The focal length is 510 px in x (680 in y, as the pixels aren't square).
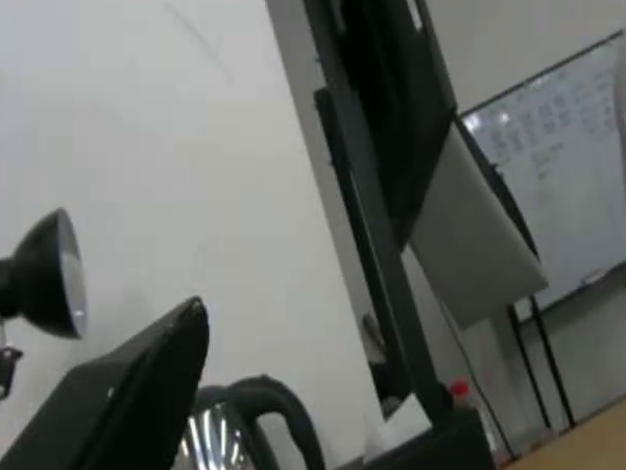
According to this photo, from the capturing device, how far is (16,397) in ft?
2.638

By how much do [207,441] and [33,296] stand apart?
235mm

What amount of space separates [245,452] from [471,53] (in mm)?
2408

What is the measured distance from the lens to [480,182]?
1711mm

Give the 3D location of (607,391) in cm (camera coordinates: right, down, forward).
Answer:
(162.4, 64.6, 260.1)

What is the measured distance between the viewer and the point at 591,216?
8.674 ft

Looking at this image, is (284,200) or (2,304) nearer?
(2,304)

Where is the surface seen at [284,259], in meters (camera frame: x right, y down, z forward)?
(-0.041, 0.029, 0.790)

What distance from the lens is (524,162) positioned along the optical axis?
8.765ft

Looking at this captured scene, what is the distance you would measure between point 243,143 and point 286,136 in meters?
0.067

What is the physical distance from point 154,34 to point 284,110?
0.220 meters

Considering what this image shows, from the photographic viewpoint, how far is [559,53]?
2.628m

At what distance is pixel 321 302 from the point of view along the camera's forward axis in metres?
0.780

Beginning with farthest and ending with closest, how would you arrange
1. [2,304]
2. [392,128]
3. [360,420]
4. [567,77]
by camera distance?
[567,77] > [392,128] > [360,420] > [2,304]

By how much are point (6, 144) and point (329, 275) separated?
1.685 feet

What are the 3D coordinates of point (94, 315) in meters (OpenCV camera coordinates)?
(-0.326, 0.092, 0.805)

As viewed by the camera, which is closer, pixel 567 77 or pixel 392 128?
pixel 392 128

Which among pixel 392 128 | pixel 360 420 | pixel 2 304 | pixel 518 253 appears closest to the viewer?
pixel 2 304

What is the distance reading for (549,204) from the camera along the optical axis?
104.84 inches

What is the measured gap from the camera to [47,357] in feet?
2.640

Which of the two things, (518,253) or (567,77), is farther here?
(567,77)

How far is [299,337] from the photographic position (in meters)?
0.779

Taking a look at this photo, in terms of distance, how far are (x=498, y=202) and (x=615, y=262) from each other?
1353 millimetres
